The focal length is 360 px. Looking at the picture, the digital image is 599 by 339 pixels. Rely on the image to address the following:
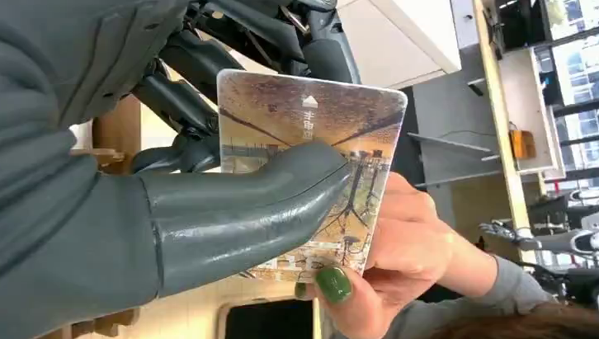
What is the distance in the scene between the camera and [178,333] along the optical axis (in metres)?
0.35

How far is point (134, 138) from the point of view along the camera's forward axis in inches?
8.29

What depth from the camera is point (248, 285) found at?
1.419 ft

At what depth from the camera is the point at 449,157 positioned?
8.321ft

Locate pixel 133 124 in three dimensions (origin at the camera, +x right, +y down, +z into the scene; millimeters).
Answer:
(-95, -26, 212)

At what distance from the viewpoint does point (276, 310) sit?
450mm

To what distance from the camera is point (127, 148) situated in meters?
0.21

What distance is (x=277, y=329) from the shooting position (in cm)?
44.3

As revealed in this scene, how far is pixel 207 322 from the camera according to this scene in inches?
14.90

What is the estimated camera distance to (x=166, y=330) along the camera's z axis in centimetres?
34.1
